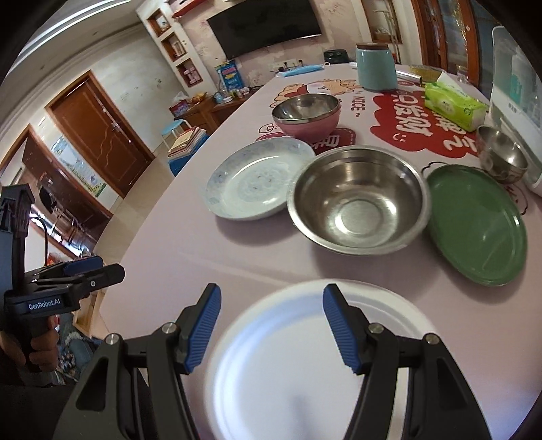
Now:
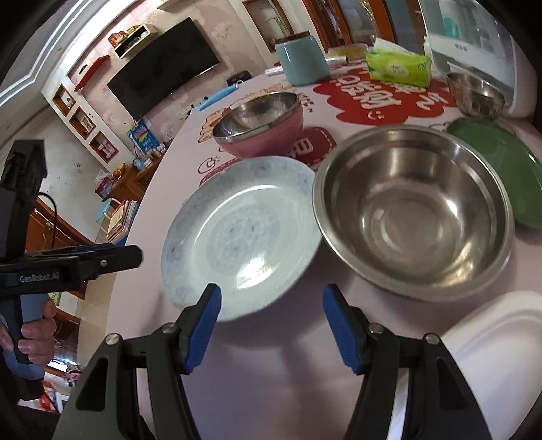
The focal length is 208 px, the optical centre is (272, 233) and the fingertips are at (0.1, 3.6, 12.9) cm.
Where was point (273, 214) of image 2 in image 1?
[285, 177]
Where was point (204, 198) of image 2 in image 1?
[251, 151]
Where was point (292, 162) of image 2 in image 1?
[309, 149]
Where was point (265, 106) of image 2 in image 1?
[316, 103]
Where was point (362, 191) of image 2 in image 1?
[328, 187]
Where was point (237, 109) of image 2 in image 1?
[298, 97]
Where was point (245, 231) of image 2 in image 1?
[265, 180]
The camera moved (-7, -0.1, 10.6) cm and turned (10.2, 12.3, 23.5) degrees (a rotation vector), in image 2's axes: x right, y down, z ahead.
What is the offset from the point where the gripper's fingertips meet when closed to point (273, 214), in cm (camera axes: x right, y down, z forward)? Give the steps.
Same point in image 1: (285, 177)
Lens distortion: small
Without the rotation = (285, 177) rotated by (-10.2, -12.3, -23.5) degrees = (226, 222)
Disparity in x = 226 - 273 = -47 px
Pixels from centre = 226 - 272 = -46 px
Depth = (focal length × move right - pixels from centre × move ahead) / disparity = (208 × (-7) - (-46) × 10.6) / (-47) = (-1456 - (-487.6)) / (-47) = -968.4 / (-47) = 20.6 cm
Right of the camera = (x - centre x) × depth / focal length = (273 - 272) × 20.6 / 208 = 0.1 cm
Down from the camera = (y - centre y) × depth / focal length = (214 - 233) × 20.6 / 208 = -1.9 cm
Offset = (right, down, depth) - fingertips = (0.1, -1.9, 20.6) - (0.1, 3.6, 12.9) = (0.0, -5.5, 7.7) cm
Would closing now pinch that exact spot? no
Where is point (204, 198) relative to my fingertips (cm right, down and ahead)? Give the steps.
Same point in image 1: (251, 151)
Lens distortion: small
Without the rotation = (251, 151) rotated by (-10.2, -12.3, -23.5) degrees = (183, 211)
Disparity in x = 183 - 204 = -21 px
Pixels from centre = 183 - 272 = -89 px
Depth = (focal length × move right - pixels from centre × move ahead) / disparity = (208 × (-7) - (-89) × 10.6) / (-21) = (-1456 - (-943.4)) / (-21) = -512.6 / (-21) = 24.4 cm
Right of the camera ≈ -8.4 cm
Down from the camera ≈ -4.3 cm
Offset = (right, down, depth) - fingertips = (-8.4, -4.3, 24.4) - (0.1, 3.6, 12.9) = (-8.5, -7.9, 11.5) cm
Would closing now pinch that exact spot? no
